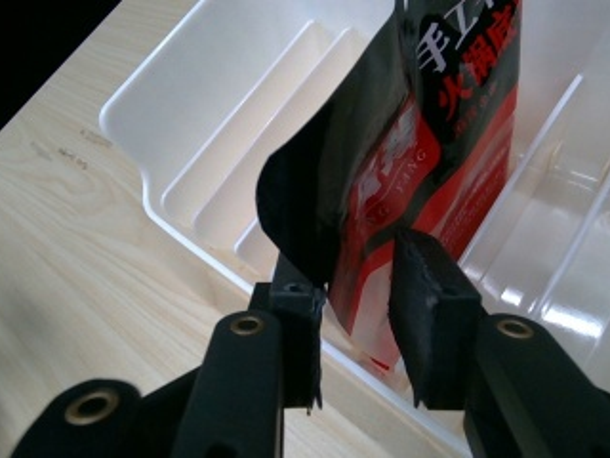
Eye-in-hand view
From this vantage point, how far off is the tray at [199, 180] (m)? 0.203
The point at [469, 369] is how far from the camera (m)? 0.073
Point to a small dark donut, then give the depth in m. not found
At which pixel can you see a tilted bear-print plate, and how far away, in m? not in this picture
